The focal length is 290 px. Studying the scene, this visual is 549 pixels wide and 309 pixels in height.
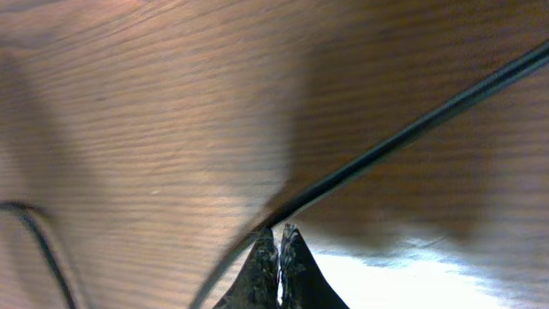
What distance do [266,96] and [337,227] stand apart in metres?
0.056

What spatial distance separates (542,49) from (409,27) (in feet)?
0.113

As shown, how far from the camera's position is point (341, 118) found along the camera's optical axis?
0.329ft

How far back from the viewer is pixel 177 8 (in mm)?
118

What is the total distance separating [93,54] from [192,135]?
0.229ft

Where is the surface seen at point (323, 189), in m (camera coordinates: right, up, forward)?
(0.018, -0.013, 0.107)

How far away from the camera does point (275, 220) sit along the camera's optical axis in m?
0.116

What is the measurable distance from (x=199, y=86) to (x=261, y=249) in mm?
74

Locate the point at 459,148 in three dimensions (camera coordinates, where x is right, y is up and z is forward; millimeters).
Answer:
(57, 2, 89)

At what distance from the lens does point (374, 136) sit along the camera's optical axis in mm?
97

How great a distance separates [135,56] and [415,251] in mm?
141

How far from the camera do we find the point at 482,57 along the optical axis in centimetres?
8.3

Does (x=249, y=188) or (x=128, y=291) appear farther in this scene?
(x=128, y=291)

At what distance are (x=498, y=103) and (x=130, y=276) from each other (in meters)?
0.180

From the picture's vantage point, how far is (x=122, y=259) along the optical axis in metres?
0.155

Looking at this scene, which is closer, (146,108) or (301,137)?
(301,137)

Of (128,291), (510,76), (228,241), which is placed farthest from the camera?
(128,291)

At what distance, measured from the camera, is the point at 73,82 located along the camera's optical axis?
0.487 ft

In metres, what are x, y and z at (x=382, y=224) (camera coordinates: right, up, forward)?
(0.038, -0.024, 0.101)

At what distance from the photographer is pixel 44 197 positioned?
0.569 ft

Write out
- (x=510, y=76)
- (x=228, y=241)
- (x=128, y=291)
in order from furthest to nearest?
(x=128, y=291) > (x=228, y=241) > (x=510, y=76)

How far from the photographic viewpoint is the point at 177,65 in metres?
0.122

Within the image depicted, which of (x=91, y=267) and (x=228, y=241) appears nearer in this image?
(x=228, y=241)
